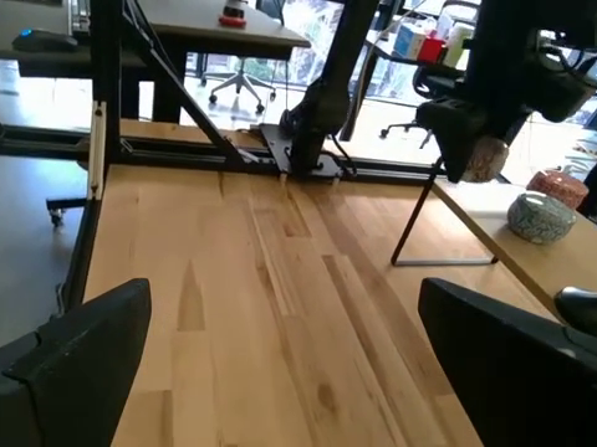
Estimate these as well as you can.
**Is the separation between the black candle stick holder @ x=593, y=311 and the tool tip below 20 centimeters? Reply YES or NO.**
NO

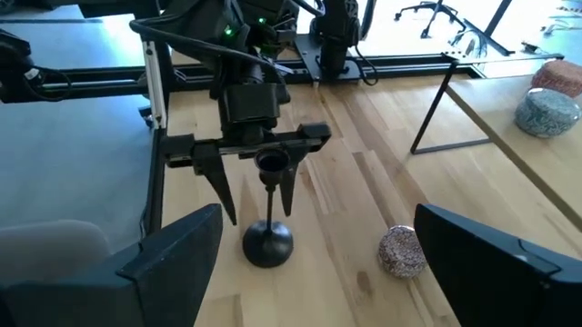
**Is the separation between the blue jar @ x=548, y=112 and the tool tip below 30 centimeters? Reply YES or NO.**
NO

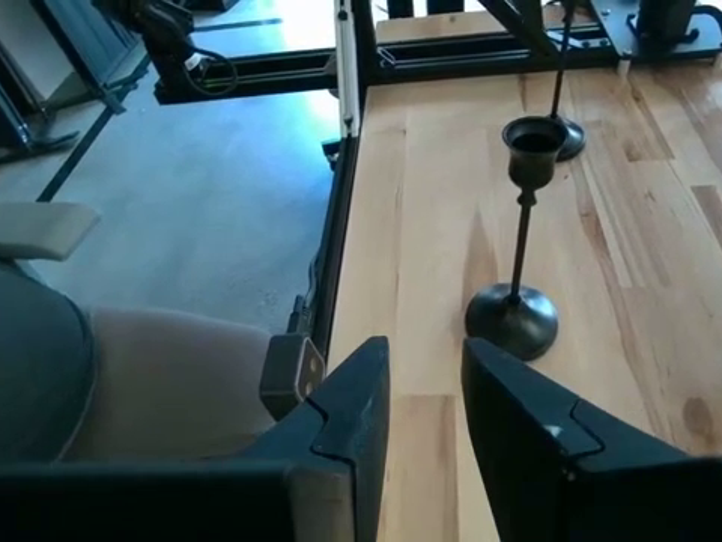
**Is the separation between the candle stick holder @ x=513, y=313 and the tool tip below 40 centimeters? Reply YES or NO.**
YES

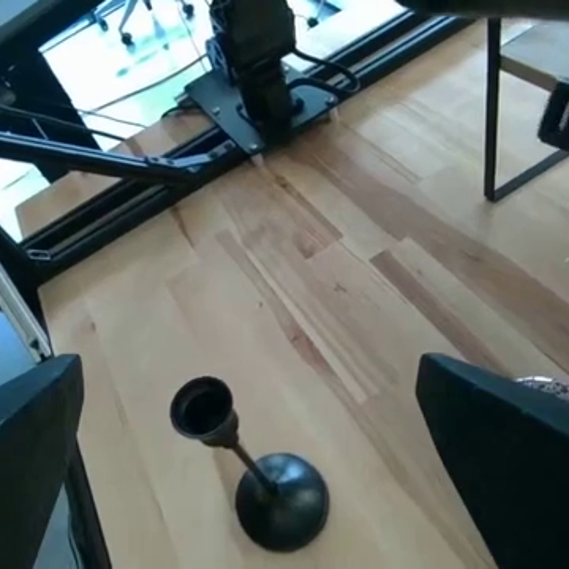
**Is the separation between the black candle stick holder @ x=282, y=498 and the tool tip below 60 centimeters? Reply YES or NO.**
YES

